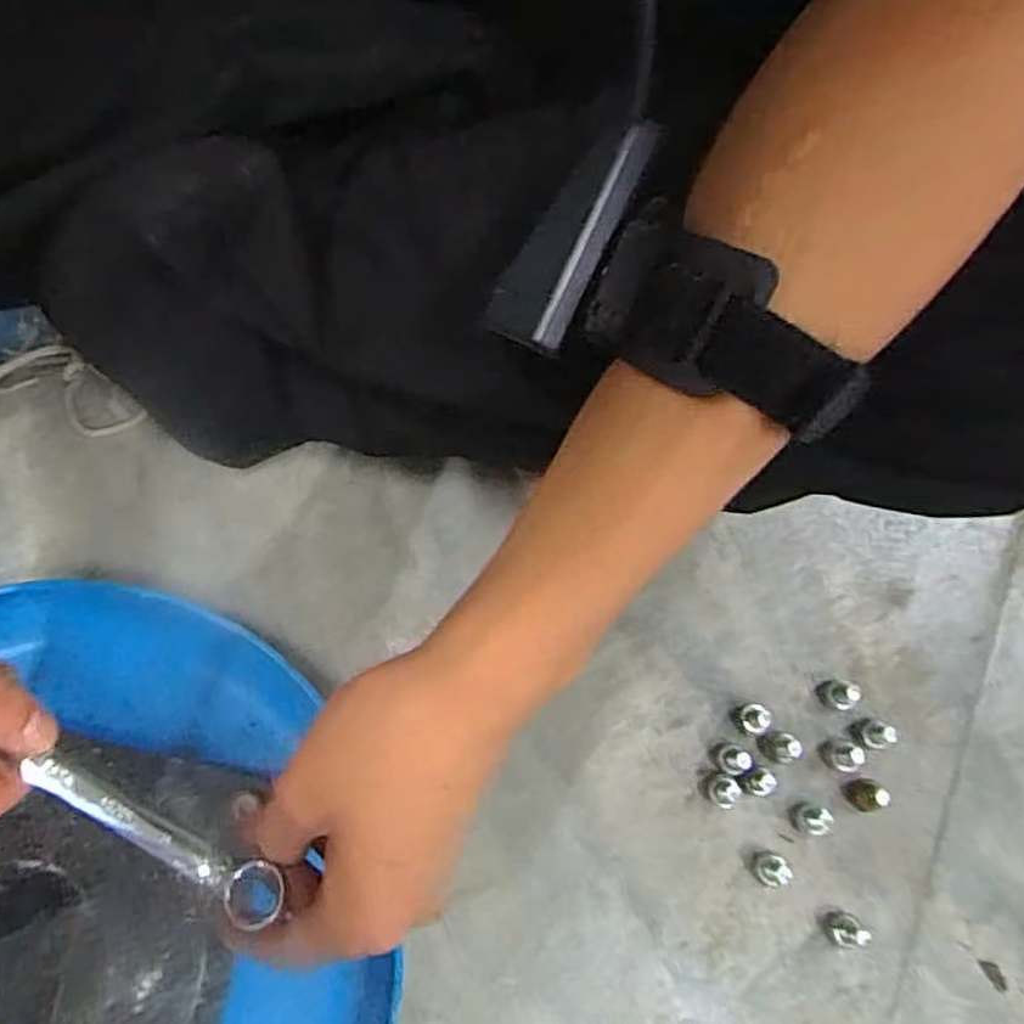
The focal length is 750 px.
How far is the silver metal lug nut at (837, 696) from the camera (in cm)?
35.6
